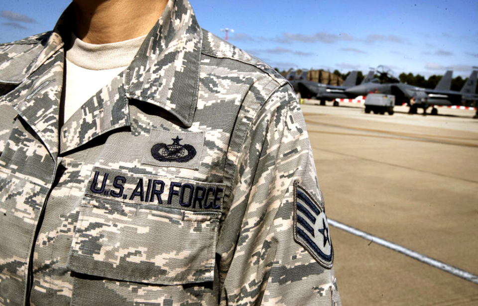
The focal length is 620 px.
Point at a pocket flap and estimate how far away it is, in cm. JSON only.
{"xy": [144, 243], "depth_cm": 56.8}
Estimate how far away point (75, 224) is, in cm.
57.0
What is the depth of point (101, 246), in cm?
56.8
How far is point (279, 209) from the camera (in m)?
0.567
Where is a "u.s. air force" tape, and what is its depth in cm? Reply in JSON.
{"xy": [155, 190], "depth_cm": 56.9}
